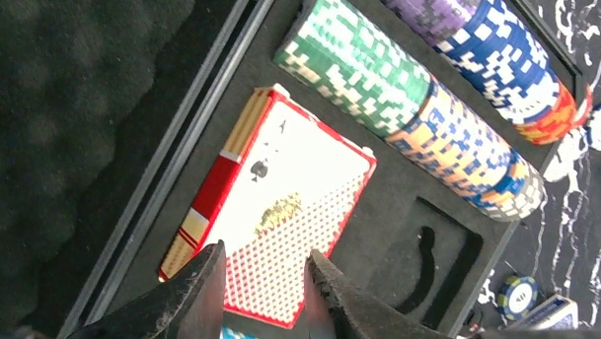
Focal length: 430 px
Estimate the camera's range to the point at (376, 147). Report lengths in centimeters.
21.2
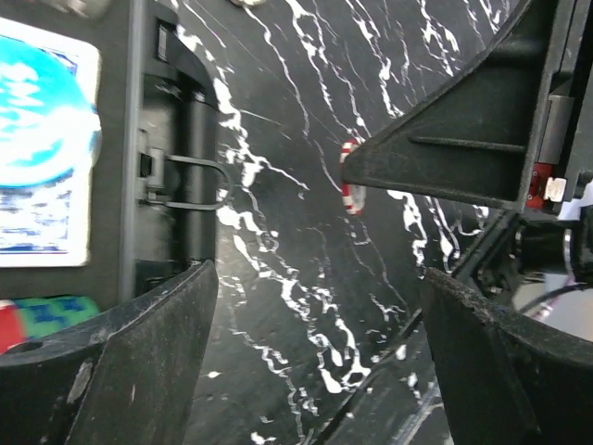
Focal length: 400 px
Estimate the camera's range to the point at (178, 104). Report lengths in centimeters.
23.2
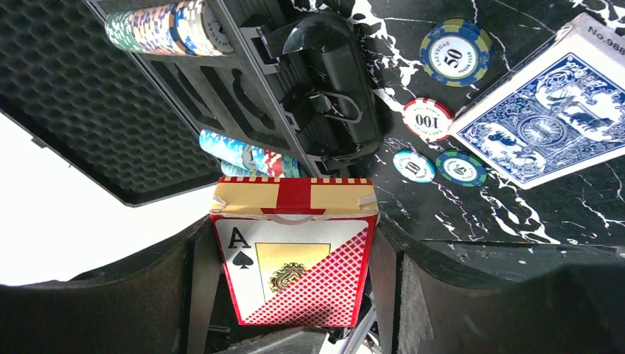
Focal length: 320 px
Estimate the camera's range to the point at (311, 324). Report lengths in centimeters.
17.0
